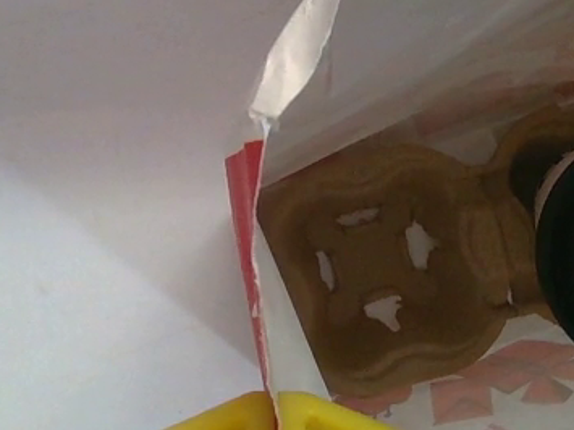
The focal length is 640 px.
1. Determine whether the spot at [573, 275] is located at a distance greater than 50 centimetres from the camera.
nope
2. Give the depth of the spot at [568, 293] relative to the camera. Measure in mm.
I'd say 206 millimetres.
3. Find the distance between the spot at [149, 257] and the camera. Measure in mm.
About 320 millimetres from the camera.
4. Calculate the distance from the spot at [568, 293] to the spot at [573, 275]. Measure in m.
Around 0.006 metres.
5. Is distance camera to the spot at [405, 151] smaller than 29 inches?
yep
